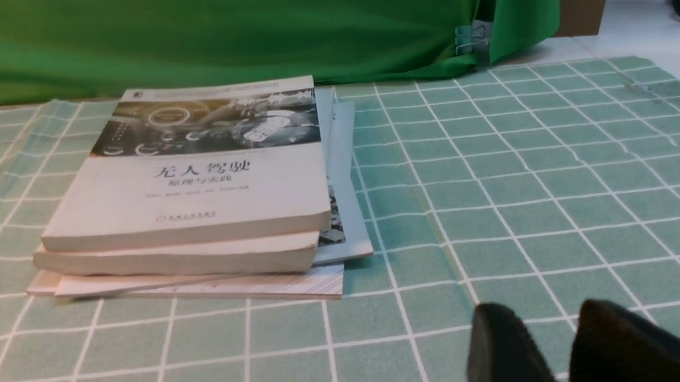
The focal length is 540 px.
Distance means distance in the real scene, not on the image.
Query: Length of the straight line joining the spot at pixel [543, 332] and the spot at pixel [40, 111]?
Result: 57.1 cm
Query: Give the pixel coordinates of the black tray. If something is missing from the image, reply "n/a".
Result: n/a
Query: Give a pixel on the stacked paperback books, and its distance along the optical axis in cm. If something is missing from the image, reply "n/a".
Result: [194, 185], 39.0 cm
